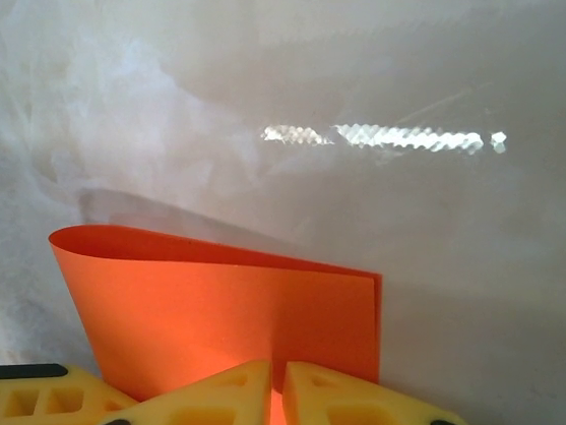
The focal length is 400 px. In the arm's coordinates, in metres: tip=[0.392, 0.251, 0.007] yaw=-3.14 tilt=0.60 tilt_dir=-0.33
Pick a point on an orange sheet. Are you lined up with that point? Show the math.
Orange sheet: at (175, 309)
Spot straight below the gripper: (287, 374)
Offset right in the picture ≈ -0.031 m
Offset up in the picture ≈ 0.010 m
Picture right, in the arm's axes = (cos(yaw), sin(yaw)) = (cos(-3.14), sin(-3.14)) = (-1.000, -0.002)
Picture up, in the arm's axes = (-sin(yaw), cos(yaw)) = (0.002, -1.000)
Move = offset right * picture right + offset up * picture up = -0.031 * (-1.000, -0.002) + 0.010 * (0.002, -1.000) = (0.031, -0.010) m
New position = tip + move = (0.392, 0.251) + (0.031, -0.010) = (0.423, 0.241) m
Distance to move = sqrt(0.031^2 + (-0.010)^2) = 0.033 m
Lined up (within 0.02 m)? 0.033 >= 0.02, so no
